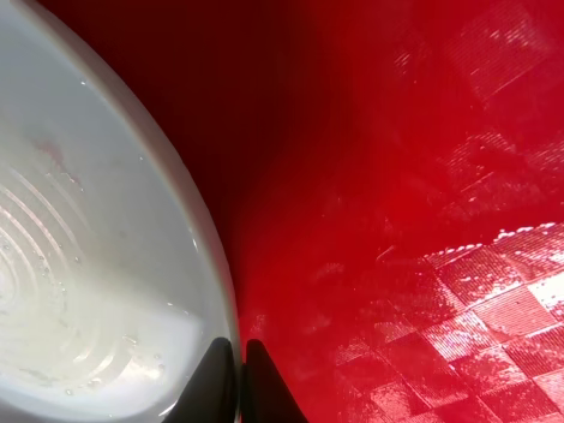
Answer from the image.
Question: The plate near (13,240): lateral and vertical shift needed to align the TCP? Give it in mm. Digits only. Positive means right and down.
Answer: [-63, -19]

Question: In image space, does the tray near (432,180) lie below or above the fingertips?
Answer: above

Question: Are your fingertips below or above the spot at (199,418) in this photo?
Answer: above

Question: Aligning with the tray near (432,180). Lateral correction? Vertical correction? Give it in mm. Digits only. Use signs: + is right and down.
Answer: [39, -45]

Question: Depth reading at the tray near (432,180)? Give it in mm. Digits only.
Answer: 76

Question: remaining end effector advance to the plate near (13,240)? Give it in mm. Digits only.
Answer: 24

